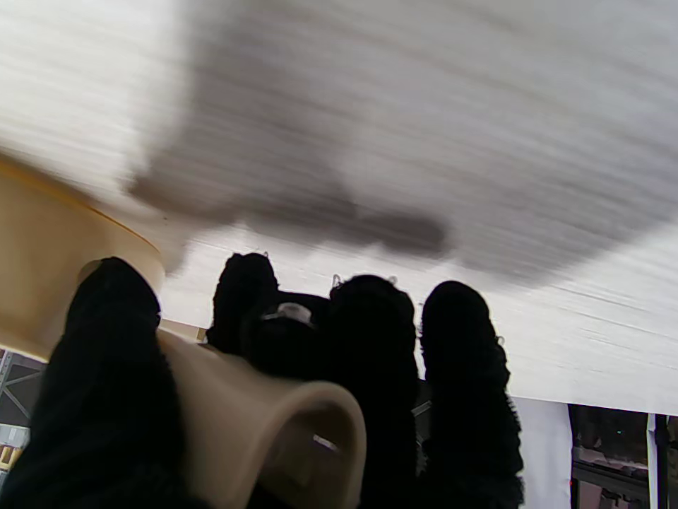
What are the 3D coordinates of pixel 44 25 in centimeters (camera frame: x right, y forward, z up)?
(-4.7, 5.9, 3.7)

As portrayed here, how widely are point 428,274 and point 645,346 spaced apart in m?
0.106

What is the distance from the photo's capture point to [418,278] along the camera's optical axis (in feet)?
0.472

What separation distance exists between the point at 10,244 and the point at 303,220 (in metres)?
0.088

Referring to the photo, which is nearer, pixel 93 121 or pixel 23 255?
pixel 93 121

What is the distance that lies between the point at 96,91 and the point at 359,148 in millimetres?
53

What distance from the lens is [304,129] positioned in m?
0.072

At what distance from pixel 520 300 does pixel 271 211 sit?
9.5 centimetres

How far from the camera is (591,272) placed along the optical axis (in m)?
0.107

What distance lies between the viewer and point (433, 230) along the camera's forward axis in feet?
0.337

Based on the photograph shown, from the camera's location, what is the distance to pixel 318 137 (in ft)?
0.243

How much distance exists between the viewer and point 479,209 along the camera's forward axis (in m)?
0.088

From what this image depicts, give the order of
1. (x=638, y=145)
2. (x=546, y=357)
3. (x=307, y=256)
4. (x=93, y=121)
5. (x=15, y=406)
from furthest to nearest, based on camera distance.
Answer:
1. (x=15, y=406)
2. (x=546, y=357)
3. (x=307, y=256)
4. (x=93, y=121)
5. (x=638, y=145)

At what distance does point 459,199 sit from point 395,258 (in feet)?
0.147

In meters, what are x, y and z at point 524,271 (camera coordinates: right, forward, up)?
(0.054, 0.116, -0.005)

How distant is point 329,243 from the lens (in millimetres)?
127

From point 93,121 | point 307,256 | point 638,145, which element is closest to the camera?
point 638,145

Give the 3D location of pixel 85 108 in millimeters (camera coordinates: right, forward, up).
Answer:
(-55, 80, 31)

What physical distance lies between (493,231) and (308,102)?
56 millimetres

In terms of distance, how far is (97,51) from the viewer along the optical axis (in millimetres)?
63

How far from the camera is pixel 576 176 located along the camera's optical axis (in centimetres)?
7.0

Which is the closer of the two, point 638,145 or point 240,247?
point 638,145
